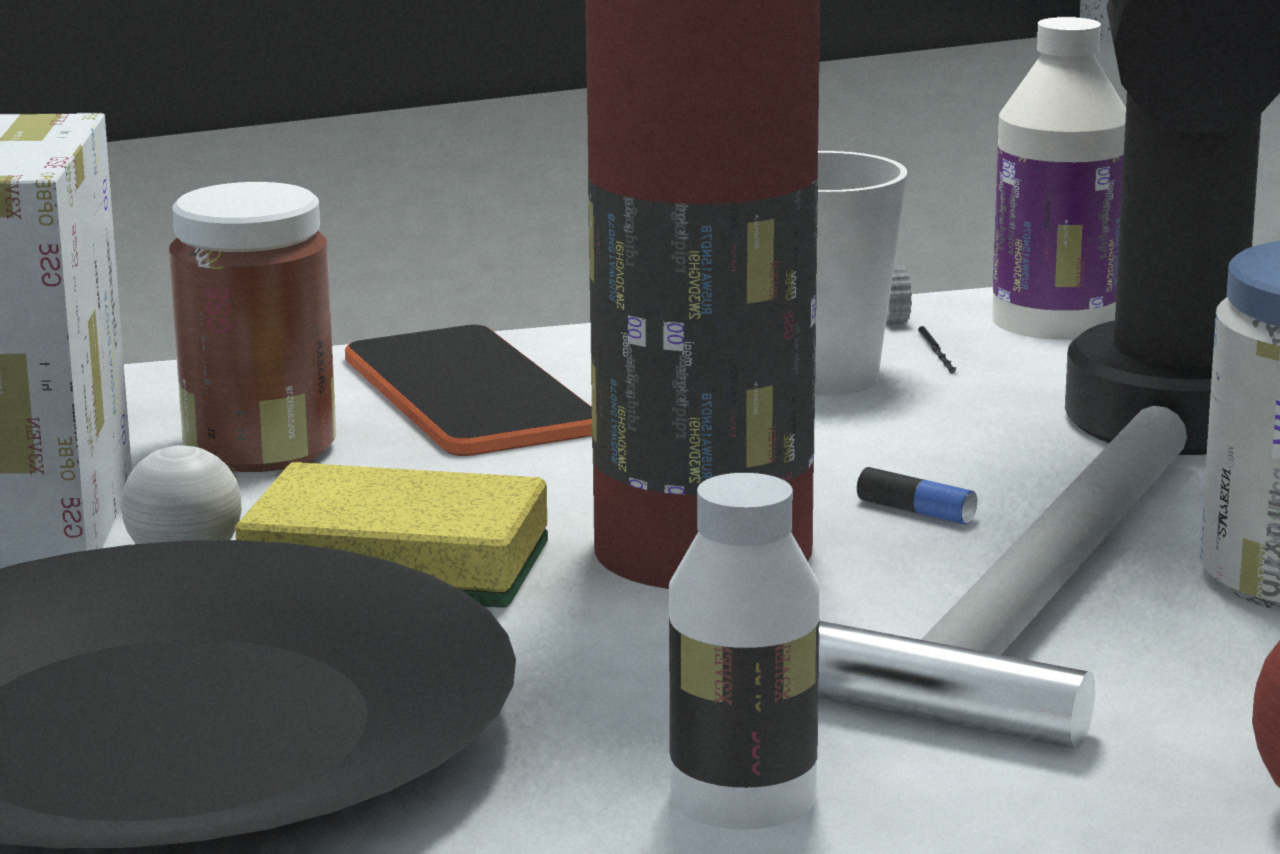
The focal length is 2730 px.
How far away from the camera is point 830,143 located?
4.666 meters

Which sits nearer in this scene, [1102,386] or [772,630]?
[772,630]

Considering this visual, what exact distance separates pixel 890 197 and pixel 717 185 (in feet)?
0.835

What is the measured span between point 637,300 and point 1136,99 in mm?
259

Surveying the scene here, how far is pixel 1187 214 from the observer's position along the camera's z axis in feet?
3.854

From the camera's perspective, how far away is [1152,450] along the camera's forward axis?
1.140 metres

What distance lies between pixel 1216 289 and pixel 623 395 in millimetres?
298

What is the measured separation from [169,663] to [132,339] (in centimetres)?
274.7

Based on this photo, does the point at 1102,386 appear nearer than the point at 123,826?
No

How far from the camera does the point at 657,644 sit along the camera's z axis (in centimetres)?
101.1

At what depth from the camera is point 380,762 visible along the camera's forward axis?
899 mm

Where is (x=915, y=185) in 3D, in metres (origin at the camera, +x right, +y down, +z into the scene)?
(0.444, -0.389, 4.400)

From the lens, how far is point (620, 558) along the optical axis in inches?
42.10

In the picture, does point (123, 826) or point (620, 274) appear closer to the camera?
point (123, 826)

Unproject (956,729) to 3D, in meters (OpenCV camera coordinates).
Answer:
(0.109, 0.104, 0.943)

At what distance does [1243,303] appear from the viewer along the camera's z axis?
39.86 inches

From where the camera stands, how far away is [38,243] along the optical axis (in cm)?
102.6
